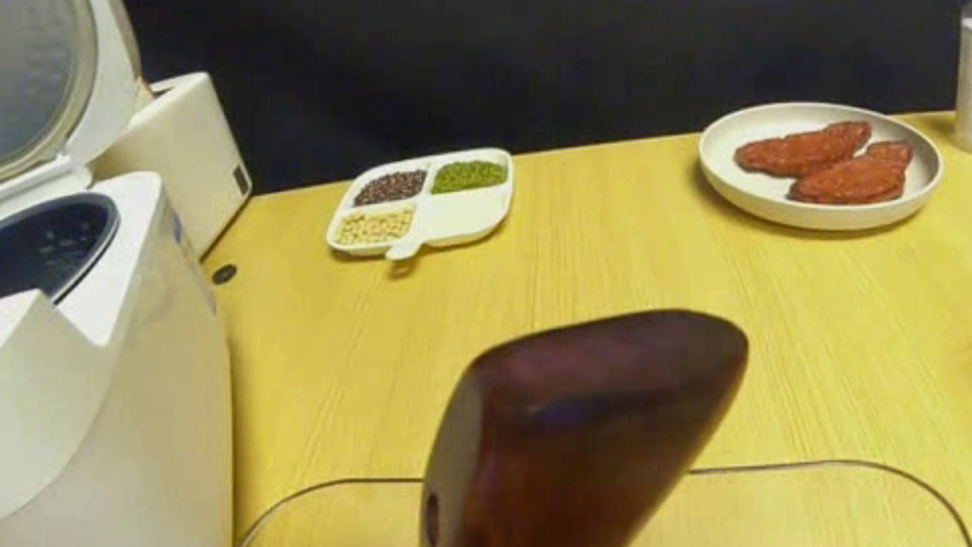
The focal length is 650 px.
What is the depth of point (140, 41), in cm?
62.9
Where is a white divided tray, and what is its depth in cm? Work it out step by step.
Position in the image: (446, 219)
Opposite edges: (329, 226), (514, 185)
Apparent size = √((514 − 329)² + (226 − 185)²) = 189 px
Real size ≈ 16.4 cm
Depth = focal length × real size / apparent size = 650 × 16.4 / 189 = 56.4 cm
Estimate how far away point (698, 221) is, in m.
0.465
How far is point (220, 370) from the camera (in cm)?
32.5
